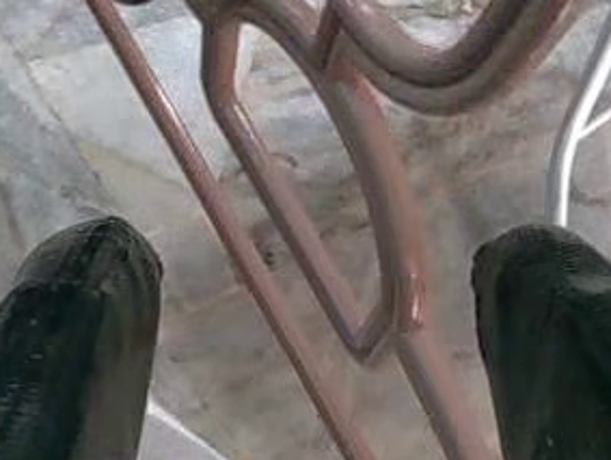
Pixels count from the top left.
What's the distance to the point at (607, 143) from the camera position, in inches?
Measured from the camera, the point at (607, 143) is 46.7 inches away.
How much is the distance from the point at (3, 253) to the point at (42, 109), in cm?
From the point at (3, 253) to the point at (42, 109) it is 16.2 centimetres.
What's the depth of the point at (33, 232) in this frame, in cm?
The point at (33, 232) is at a depth of 85.4 centimetres.
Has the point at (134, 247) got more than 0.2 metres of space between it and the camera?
No
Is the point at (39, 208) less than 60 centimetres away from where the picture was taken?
No
